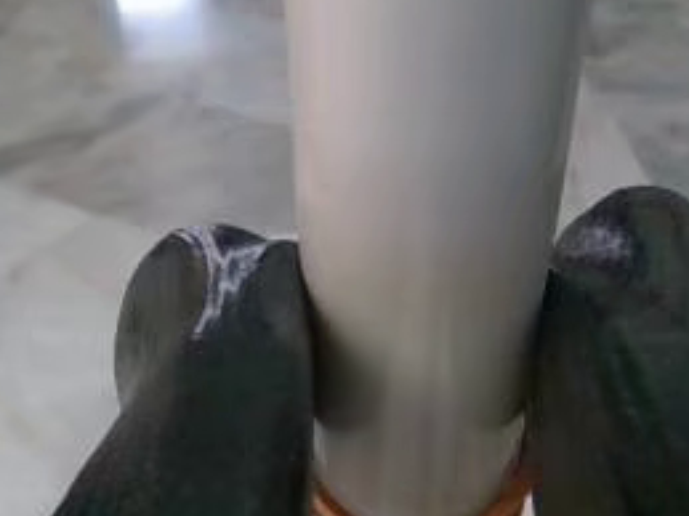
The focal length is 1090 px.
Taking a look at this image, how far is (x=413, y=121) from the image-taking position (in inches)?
2.87

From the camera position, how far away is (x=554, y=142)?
0.260 feet

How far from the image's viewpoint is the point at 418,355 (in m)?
0.088

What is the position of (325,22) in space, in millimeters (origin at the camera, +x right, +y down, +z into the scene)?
(-1, -16, 71)

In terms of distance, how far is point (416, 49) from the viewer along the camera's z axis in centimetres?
6.9

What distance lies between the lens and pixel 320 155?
7.9 cm

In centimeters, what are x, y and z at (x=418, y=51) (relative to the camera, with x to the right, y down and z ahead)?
(0.5, -1.3, 6.9)

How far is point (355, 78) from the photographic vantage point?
0.072 m

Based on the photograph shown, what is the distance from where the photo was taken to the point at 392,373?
90 mm

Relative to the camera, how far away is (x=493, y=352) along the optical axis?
9.0 centimetres

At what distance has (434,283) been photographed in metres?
0.083

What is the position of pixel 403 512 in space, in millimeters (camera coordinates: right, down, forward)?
(5, 24, 103)

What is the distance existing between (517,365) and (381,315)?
15 mm
